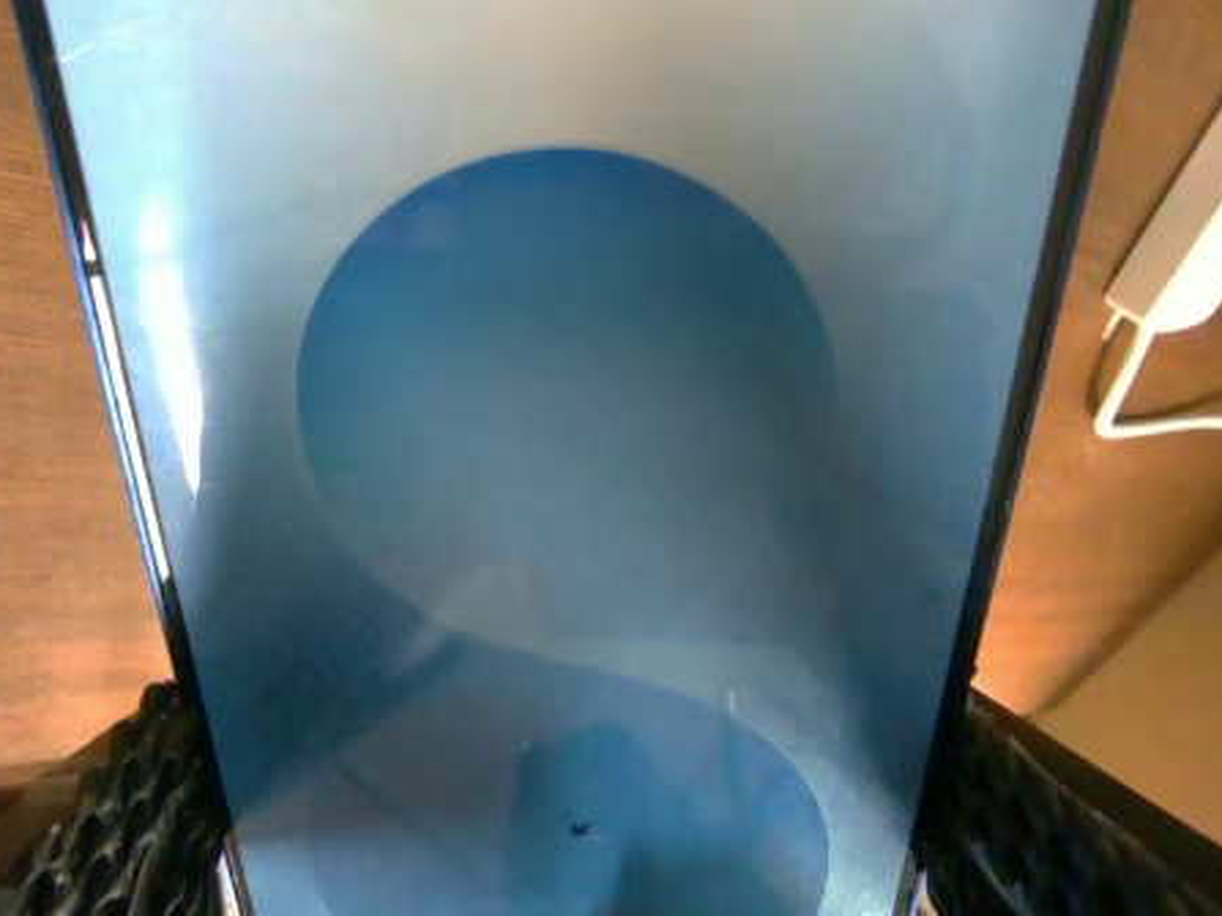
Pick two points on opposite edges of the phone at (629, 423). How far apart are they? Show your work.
True size ≈ 7.9 cm
Opposite edges: (113, 423), (1029, 423)
Apparent size = 1029 - 113 = 916 px
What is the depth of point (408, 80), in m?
0.065
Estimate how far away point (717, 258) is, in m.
0.070
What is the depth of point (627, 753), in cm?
8.9
